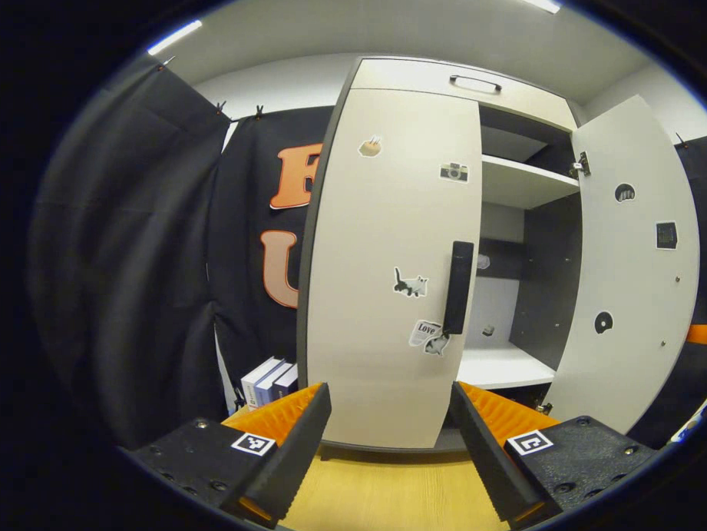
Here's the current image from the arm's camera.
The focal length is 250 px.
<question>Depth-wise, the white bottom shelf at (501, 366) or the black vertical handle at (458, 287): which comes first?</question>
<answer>The black vertical handle.</answer>
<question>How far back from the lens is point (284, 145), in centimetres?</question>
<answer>93.8cm.</answer>
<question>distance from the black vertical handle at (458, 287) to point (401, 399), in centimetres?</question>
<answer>24.8cm.</answer>
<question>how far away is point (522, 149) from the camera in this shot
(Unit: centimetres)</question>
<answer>47.5cm.</answer>
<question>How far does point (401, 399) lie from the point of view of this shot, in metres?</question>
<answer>0.368m.</answer>
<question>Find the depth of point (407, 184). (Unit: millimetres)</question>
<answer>360mm.</answer>
